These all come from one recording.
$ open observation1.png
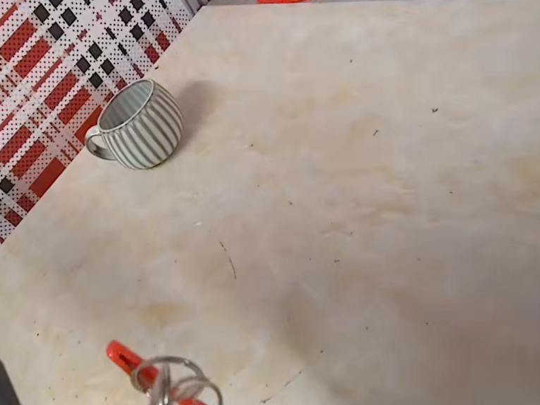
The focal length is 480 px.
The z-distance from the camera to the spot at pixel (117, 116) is 587 millimetres.
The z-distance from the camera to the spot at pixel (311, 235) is 428 millimetres.
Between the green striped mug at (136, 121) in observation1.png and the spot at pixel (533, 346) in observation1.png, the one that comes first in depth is the spot at pixel (533, 346) in observation1.png.
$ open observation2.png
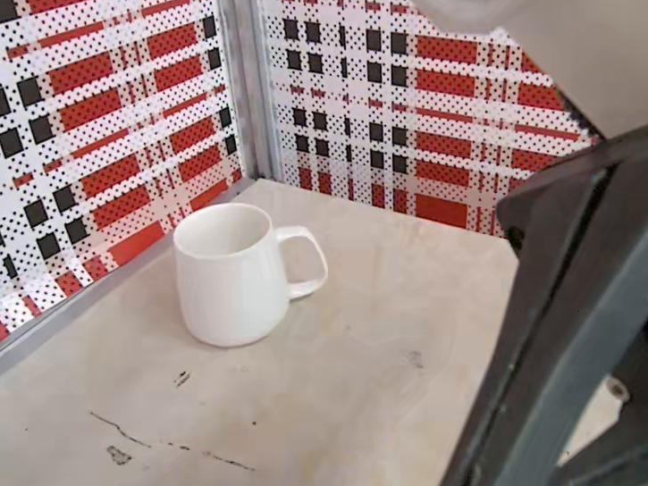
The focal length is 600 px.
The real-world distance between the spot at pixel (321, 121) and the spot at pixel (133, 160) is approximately 225 millimetres.
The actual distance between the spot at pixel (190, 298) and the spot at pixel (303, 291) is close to 102 millimetres.
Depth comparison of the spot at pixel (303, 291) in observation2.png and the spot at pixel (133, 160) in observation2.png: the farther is the spot at pixel (133, 160) in observation2.png.
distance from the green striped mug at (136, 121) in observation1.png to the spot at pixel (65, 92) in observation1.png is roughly 286 millimetres
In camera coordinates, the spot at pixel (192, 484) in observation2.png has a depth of 417 millimetres.
